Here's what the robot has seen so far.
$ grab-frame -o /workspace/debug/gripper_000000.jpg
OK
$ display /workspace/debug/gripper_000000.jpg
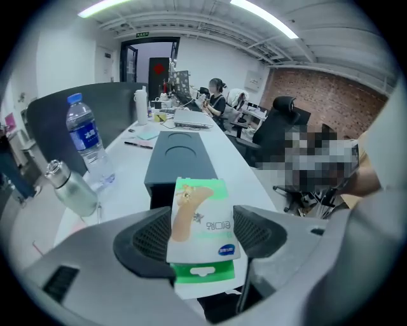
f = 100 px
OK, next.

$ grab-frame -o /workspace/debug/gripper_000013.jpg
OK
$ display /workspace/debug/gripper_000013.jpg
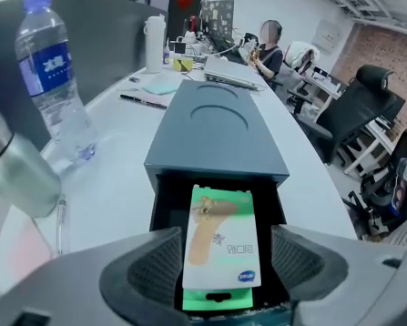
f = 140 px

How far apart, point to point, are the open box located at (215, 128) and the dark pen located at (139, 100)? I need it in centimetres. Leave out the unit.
25.7
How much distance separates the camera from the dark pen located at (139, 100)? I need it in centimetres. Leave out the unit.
32.0
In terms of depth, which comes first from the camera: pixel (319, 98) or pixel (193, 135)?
pixel (193, 135)
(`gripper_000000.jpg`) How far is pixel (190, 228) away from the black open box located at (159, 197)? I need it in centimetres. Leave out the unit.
11.8
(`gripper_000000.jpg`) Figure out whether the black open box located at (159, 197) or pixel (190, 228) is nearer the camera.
pixel (190, 228)
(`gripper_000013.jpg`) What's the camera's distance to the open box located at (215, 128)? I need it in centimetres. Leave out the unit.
16.7
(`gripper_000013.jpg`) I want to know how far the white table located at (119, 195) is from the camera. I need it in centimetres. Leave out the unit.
17.0
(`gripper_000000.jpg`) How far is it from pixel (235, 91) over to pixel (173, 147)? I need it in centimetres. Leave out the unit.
189.1
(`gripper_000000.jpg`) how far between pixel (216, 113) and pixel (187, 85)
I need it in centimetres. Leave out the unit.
73.1
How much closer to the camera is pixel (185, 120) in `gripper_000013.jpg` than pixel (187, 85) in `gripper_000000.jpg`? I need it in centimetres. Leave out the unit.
62.4
